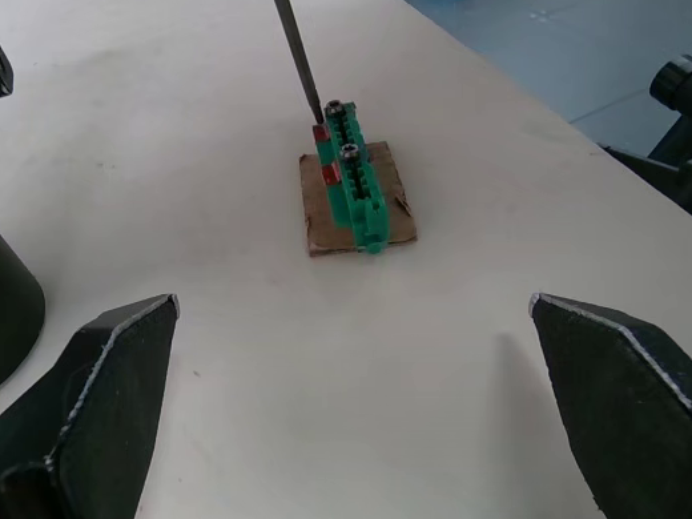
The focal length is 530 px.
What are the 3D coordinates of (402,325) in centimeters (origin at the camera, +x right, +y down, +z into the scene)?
(1.3, 1.5, 11.9)

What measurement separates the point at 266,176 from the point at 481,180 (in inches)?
2.43

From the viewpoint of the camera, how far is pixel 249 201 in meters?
0.150

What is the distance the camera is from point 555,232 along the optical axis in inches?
5.28

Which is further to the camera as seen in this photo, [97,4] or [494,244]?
[97,4]

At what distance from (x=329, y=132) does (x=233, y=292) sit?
0.051 metres

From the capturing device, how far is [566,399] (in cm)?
8.7

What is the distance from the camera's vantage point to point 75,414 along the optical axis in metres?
0.061

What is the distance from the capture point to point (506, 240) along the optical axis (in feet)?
0.437

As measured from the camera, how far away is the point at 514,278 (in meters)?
0.125

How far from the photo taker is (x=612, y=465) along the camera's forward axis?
0.244 ft

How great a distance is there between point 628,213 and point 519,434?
0.228 ft

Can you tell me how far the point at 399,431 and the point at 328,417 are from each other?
1.5 centimetres

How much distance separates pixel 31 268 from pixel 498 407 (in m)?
0.126

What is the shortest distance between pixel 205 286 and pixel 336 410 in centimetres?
4.8

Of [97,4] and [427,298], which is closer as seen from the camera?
[427,298]

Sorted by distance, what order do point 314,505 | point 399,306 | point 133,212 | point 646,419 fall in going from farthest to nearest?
1. point 133,212
2. point 399,306
3. point 314,505
4. point 646,419

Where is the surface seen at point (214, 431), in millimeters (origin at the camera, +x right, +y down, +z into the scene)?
(-27, 35, 104)

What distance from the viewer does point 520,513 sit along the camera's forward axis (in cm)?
9.1

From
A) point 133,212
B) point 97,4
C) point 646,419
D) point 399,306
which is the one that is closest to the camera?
point 646,419

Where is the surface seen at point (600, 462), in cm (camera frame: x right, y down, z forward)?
(3.7, 3.0, 7.7)

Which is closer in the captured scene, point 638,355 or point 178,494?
point 638,355

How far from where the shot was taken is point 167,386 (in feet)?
0.368
